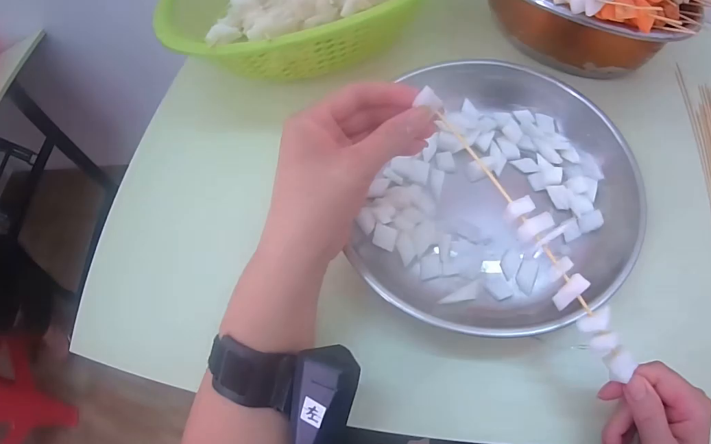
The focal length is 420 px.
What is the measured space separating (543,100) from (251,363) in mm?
322

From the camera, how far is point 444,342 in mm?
288

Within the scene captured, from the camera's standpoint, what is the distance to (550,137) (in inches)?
13.58

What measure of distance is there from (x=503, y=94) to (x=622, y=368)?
0.259 m

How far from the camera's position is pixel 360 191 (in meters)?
0.245

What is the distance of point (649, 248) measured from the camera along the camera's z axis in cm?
30.3

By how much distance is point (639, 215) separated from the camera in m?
0.268

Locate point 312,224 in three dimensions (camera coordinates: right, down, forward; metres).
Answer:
(-0.023, 0.001, 0.231)

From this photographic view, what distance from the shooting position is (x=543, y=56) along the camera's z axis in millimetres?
380

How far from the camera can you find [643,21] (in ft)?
0.853

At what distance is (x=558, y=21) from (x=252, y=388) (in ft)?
1.297

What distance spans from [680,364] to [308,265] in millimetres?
299

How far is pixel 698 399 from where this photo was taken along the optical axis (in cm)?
17.9

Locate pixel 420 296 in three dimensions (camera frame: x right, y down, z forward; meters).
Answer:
(0.047, 0.054, 0.304)

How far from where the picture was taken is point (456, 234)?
0.323 metres

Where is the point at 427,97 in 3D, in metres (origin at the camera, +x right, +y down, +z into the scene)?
(0.043, -0.079, 0.256)
